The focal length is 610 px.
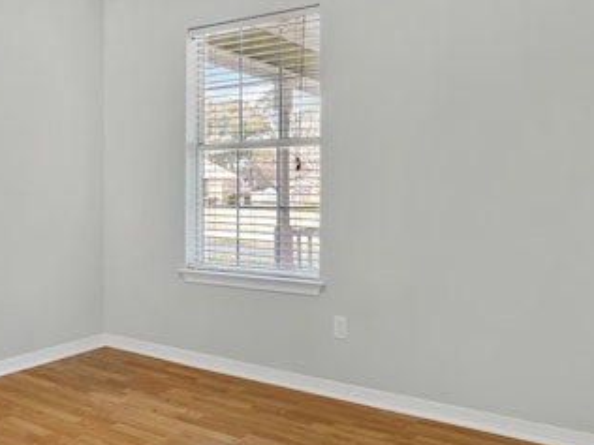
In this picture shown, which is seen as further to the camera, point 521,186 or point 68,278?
point 68,278

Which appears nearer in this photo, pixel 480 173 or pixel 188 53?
pixel 480 173

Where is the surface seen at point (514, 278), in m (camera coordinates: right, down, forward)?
(0.94, 0.25, 2.96)

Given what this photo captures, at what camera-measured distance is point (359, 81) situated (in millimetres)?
3249

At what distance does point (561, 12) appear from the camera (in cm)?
282

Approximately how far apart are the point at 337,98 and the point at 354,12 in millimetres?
447

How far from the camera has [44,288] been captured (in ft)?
12.1

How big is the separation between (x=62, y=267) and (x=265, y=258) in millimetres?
1348

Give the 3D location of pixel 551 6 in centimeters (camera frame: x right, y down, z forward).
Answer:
(106, -93, 284)

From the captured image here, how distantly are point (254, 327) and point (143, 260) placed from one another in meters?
0.92

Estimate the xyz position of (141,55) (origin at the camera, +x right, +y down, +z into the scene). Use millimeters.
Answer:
(-1029, -1111, 3902)

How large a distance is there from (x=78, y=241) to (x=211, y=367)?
3.99 feet

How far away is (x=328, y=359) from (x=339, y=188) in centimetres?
92

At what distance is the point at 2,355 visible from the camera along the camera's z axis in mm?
3415

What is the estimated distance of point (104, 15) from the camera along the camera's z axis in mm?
4033

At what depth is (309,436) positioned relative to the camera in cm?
282

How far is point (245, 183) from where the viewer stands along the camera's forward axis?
12.2ft

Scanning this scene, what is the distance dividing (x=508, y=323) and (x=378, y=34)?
1515 mm

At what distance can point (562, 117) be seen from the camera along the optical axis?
2.84m

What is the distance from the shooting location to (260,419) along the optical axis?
299 cm

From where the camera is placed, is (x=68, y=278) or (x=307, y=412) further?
(x=68, y=278)
